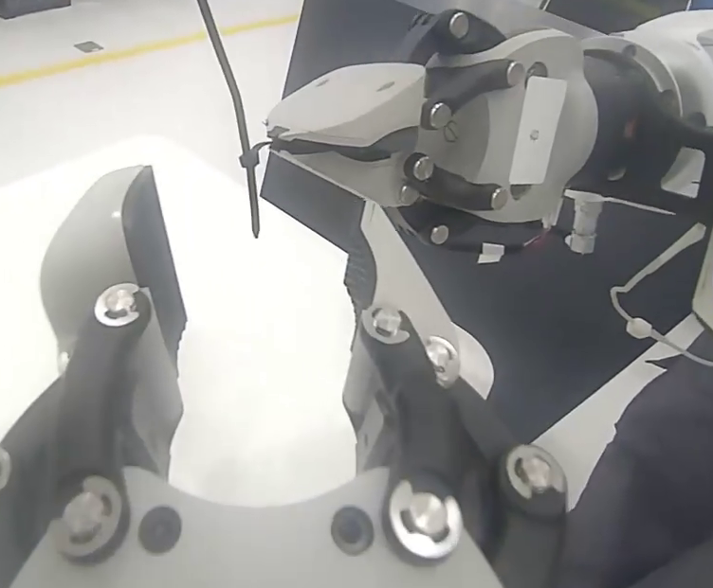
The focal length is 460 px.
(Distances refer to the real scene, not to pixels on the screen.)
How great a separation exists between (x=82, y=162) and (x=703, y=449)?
874 mm

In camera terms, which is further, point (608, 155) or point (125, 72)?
point (125, 72)

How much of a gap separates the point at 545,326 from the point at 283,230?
470mm

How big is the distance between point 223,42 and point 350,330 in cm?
268.3

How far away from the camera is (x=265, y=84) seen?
2.322 meters

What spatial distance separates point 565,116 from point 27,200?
0.571 m

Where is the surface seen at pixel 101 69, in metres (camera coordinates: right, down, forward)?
(-1.258, -1.112, 1.938)

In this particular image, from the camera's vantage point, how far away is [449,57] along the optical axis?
0.156 m

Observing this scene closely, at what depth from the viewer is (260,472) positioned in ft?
1.317

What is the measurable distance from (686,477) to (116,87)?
7.520 feet

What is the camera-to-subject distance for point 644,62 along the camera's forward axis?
0.641 feet

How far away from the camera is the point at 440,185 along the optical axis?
0.545ft

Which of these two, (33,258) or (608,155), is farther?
(33,258)

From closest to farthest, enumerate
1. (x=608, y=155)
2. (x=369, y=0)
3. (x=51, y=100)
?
(x=608, y=155)
(x=369, y=0)
(x=51, y=100)

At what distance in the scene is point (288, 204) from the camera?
95.7cm

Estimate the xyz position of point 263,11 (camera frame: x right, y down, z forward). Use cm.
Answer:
(-65.7, -209.8, 304.2)

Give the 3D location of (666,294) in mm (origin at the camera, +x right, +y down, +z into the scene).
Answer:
(421, -2, 703)

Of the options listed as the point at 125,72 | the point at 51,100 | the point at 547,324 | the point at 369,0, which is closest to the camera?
the point at 369,0

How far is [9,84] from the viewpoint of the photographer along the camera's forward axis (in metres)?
1.646

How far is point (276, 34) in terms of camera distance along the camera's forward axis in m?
2.841

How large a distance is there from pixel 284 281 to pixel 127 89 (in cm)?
192.5

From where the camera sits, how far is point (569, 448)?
1.472m

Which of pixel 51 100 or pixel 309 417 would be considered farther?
pixel 51 100
